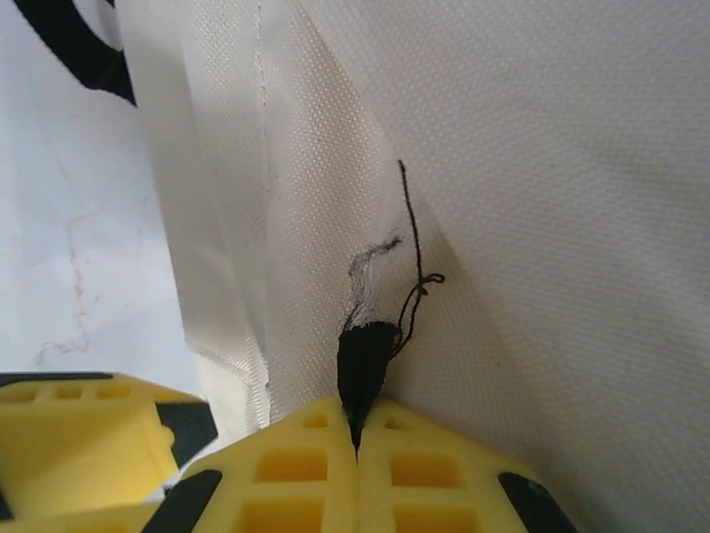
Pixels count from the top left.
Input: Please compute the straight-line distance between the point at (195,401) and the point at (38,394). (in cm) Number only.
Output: 4.4
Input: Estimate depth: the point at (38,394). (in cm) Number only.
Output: 12.5
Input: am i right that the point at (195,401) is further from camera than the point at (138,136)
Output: Nope.
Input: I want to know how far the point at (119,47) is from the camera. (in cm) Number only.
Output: 20.2
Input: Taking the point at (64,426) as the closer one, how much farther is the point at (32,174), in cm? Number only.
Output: 13.7
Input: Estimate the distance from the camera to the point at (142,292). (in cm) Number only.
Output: 24.2
